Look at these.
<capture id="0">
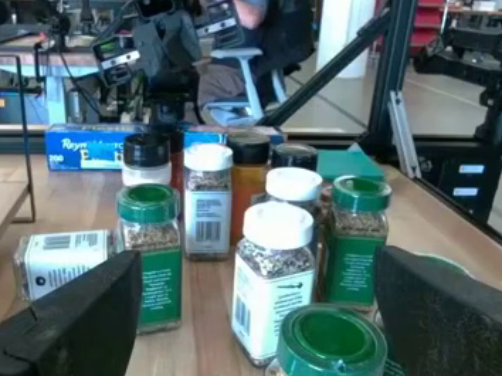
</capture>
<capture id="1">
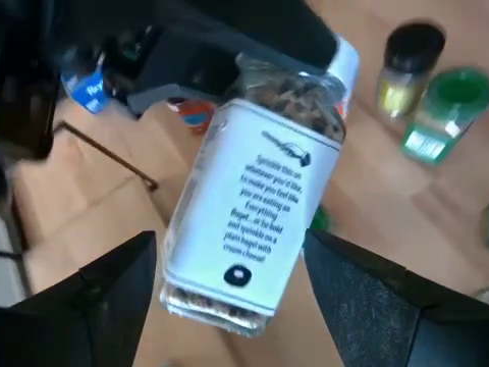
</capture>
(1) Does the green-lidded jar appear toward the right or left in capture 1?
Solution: right
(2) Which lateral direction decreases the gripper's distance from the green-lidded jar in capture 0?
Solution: left
